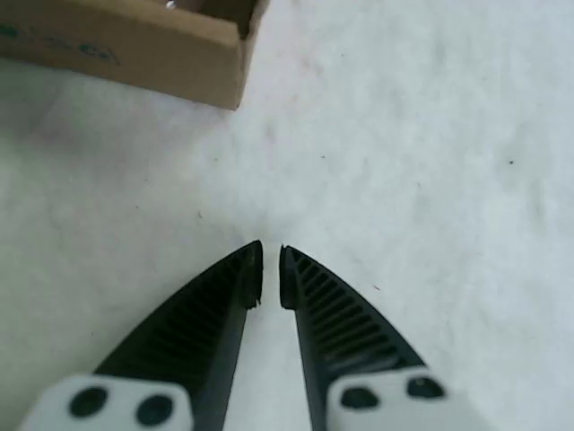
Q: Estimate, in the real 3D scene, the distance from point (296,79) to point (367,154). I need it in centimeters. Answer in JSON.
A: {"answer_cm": 4.3}
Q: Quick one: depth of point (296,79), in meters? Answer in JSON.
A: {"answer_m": 0.168}
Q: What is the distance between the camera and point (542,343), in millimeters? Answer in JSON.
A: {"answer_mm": 172}
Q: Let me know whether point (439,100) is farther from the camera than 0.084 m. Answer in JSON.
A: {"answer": true}
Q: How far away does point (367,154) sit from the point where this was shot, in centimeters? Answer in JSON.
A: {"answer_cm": 17.0}
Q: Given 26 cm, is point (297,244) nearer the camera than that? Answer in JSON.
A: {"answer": true}
